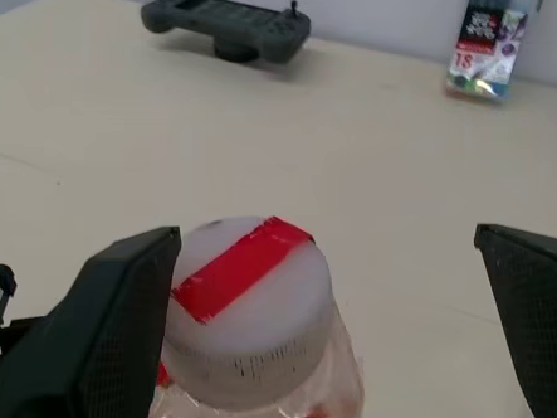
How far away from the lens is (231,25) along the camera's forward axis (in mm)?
567

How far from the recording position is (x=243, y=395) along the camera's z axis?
0.343 feet

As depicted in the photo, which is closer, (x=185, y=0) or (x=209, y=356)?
(x=209, y=356)

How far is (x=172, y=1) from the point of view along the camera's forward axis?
1.988 feet

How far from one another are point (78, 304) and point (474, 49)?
556 mm

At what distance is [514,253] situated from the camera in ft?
0.289

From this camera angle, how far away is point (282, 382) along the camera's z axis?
103 millimetres

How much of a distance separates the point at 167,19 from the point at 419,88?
31.2 centimetres

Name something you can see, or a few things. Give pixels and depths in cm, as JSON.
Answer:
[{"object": "pale cap", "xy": [249, 293], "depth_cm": 10.2}]

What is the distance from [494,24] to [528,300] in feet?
1.727

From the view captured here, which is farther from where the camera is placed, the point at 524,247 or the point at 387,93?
the point at 387,93

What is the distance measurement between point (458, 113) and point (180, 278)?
502 millimetres

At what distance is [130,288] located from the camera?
0.073m

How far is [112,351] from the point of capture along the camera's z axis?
6.6 cm

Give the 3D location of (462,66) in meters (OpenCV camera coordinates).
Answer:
(0.203, -0.158, 0.541)

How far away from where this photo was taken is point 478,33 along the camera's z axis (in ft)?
1.739

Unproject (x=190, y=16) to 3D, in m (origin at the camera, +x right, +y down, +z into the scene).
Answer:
(-0.104, -0.229, 0.585)
